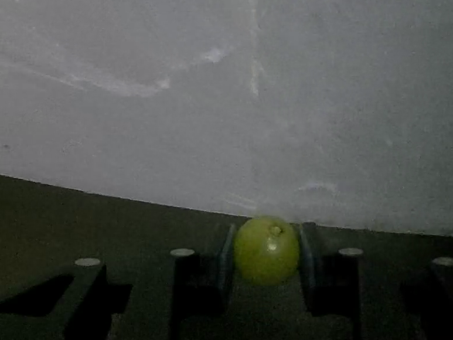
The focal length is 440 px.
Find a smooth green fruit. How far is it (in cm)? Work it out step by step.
Pixel: (266, 241)
Edges: (266, 216), (266, 285)
Apparent size = 285 - 216 = 69 px
Actual size ~ 2.4 cm
Depth = focal length * actual size / apparent size = 440 * 2.4 / 69 = 15.3 cm
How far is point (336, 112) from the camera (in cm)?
18.0
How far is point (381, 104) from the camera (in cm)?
17.4
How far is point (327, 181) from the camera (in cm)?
20.6
